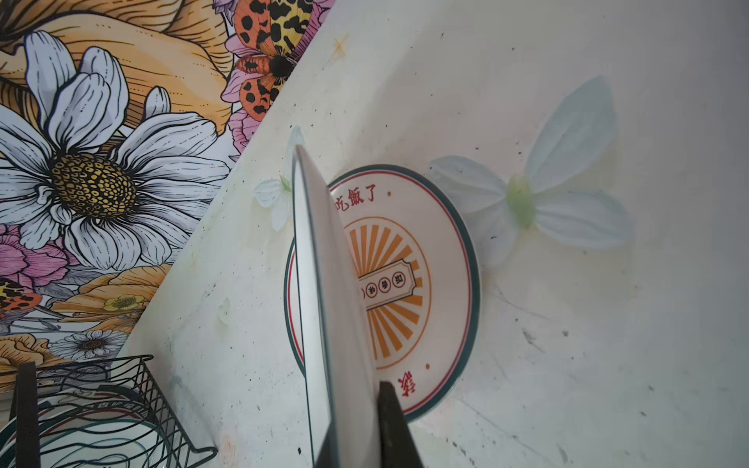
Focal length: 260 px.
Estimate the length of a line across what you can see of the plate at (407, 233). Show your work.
Physical size ~ 15.1 cm
Edge pixels: (388, 164), (446, 394)
Size in the image = sqrt((446 - 388)**2 + (394 - 164)**2) = 237 px
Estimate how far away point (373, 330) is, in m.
0.203
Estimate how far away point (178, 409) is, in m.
0.411
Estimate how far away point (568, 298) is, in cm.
13.9
